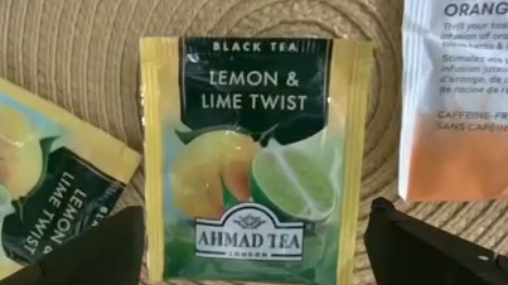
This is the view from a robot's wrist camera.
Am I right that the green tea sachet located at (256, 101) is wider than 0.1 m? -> No.
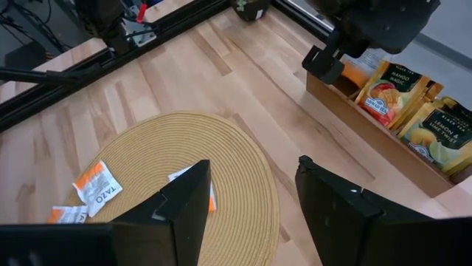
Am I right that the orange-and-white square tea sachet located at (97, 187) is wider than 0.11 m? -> No.
